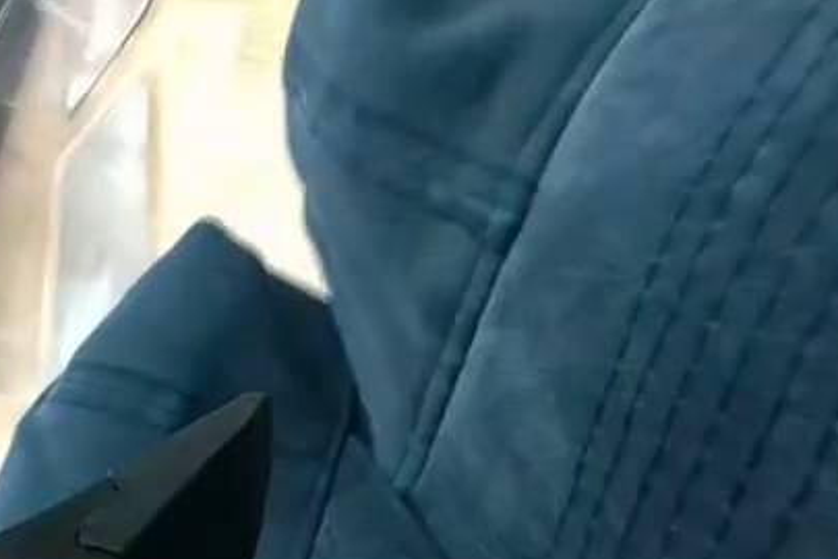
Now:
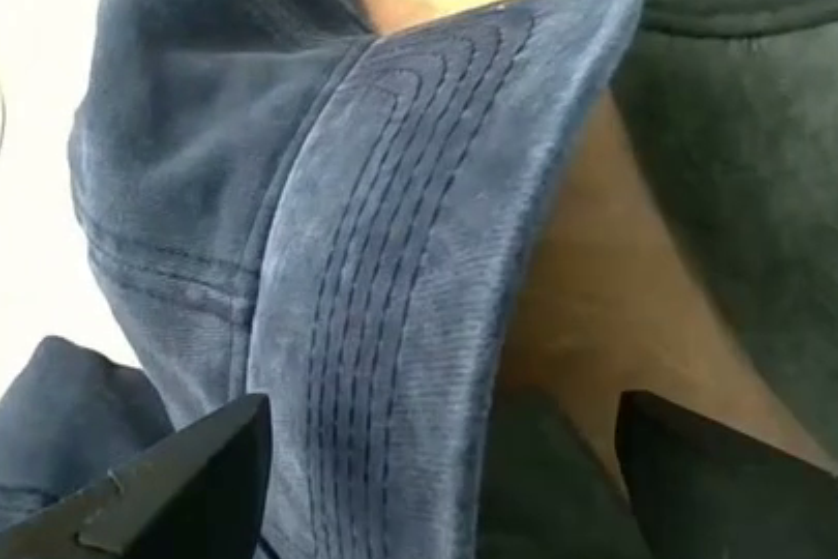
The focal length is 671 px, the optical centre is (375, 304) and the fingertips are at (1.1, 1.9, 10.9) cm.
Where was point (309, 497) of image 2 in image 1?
[569, 488]
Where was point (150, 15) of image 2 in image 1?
out of view
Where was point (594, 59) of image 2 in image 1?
out of view
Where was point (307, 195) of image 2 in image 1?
[646, 92]
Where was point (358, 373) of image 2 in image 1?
[764, 336]
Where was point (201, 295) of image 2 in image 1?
[450, 198]
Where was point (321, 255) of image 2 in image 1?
[683, 166]
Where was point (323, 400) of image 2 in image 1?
[657, 364]
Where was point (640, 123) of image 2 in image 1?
out of view
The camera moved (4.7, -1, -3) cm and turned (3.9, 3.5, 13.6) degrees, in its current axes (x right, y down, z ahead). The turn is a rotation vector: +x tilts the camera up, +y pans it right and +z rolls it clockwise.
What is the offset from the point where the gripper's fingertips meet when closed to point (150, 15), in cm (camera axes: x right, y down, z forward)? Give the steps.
Same point in image 1: out of view, so can't triangulate
Depth: about 17.7 cm
Right of the camera = (x - centre x) * depth / focal length = (150 - 375) * 17.7 / 671 = -5.9 cm
Down from the camera = (y - centre y) * depth / focal length = (15 - 304) * 17.7 / 671 = -7.6 cm
From the fingertips = (right, down, depth) - fingertips = (-5.9, -7.6, 17.7) - (1.1, 1.9, 10.9) = (-7.0, -9.5, 6.8) cm
If I closed now, would that point be between the fingertips? no
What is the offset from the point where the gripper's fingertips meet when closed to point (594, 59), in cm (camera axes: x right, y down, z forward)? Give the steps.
Same point in image 1: out of view, so can't triangulate
Depth: about 9.8 cm
Right of the camera = (x - centre x) * depth / focal length = (594 - 375) * 9.8 / 671 = 3.2 cm
Down from the camera = (y - centre y) * depth / focal length = (59 - 304) * 9.8 / 671 = -3.6 cm
From the fingertips = (right, down, depth) - fingertips = (3.2, -3.6, 9.8) - (1.1, 1.9, 10.9) = (2.1, -5.5, -1.1) cm
If I closed now, would that point be between the fingertips? no
